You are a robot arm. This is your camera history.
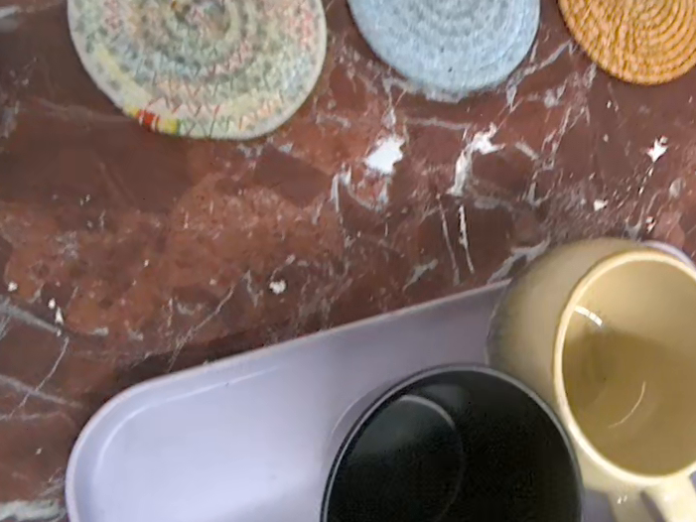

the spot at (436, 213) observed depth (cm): 33
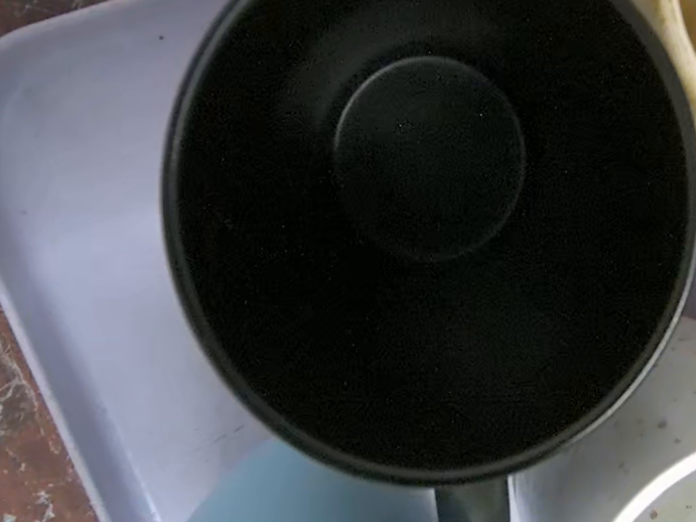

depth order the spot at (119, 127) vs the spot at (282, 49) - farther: spot at (119, 127)
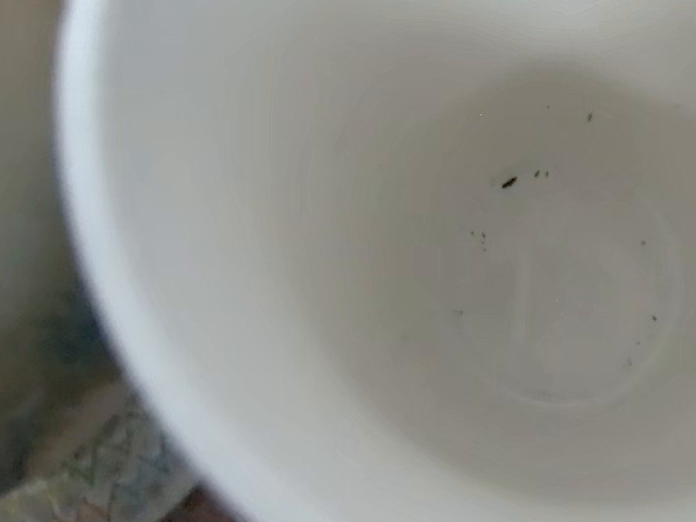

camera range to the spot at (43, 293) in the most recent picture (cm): 10
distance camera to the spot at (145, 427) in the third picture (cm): 16
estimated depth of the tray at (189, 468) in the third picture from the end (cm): 30
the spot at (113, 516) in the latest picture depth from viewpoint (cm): 16
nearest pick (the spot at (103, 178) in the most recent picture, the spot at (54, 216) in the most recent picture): spot at (103, 178) in the most recent picture
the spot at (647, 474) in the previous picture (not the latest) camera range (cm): 12
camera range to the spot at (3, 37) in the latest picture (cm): 9
